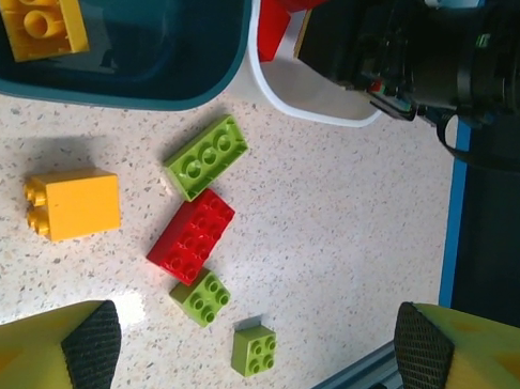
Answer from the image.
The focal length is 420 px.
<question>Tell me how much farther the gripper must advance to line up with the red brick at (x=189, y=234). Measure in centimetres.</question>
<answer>16.8 centimetres</answer>
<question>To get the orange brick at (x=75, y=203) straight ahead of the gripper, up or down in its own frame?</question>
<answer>down</answer>
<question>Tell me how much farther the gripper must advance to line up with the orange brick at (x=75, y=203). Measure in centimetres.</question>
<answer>12.0 centimetres</answer>
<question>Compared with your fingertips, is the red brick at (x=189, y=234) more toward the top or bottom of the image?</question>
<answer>top</answer>
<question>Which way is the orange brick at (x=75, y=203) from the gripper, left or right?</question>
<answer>left</answer>
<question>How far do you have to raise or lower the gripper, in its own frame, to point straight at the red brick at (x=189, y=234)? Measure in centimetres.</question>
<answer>down by 9.7 centimetres</answer>
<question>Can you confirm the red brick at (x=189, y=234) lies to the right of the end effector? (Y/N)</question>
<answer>N</answer>
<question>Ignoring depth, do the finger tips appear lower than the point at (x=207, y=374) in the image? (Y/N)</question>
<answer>N</answer>
